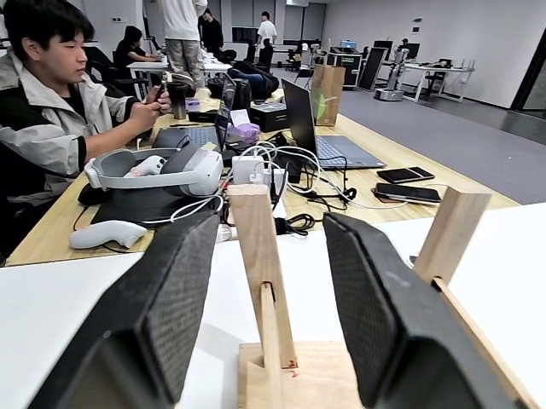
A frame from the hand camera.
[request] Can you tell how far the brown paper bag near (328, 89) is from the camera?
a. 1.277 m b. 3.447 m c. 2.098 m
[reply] a
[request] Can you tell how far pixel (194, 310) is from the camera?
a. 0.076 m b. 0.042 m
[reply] a
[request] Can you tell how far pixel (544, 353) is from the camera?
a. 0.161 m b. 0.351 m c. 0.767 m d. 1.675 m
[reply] b
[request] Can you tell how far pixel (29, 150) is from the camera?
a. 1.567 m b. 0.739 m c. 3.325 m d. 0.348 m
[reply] b
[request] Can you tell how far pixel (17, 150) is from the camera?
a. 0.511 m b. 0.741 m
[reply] b
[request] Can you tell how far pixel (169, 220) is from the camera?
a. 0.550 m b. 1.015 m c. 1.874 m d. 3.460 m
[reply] a
